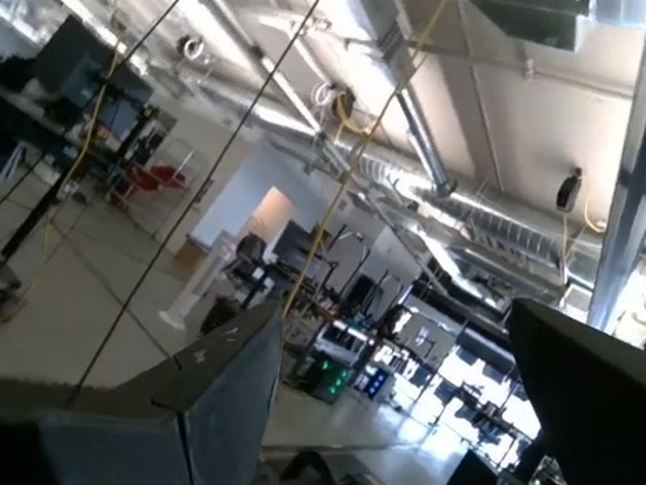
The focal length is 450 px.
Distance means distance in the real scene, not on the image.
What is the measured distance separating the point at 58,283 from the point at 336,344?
274.9 centimetres

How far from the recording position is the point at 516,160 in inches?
151.21

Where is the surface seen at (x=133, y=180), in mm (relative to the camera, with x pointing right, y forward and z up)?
(-2393, 5813, 785)

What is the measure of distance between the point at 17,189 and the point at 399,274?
3.810 meters

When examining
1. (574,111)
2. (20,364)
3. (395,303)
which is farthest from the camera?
(395,303)

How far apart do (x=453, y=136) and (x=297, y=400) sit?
2.868 metres

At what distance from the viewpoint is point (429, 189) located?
4699mm

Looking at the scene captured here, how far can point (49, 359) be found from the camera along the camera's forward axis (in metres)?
2.309

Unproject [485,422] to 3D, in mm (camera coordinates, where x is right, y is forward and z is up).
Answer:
(1732, 4631, -1916)

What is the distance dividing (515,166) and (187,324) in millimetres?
3339

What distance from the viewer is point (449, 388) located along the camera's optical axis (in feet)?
15.929

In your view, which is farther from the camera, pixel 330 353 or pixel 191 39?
pixel 191 39

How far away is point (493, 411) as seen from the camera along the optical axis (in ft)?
15.172

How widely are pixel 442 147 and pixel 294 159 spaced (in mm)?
2044

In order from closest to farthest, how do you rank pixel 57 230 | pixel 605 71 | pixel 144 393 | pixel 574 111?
1. pixel 144 393
2. pixel 605 71
3. pixel 574 111
4. pixel 57 230

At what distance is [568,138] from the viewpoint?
315.3 centimetres

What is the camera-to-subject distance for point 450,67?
3.320 meters

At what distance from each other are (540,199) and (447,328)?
1.775 metres

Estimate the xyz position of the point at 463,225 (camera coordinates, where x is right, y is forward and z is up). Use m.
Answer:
(1.621, 5.079, 0.191)

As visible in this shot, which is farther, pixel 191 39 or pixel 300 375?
pixel 191 39

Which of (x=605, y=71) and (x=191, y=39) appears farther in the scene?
(x=191, y=39)

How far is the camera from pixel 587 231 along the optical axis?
3912mm

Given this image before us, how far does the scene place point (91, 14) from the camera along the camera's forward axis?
4646 mm
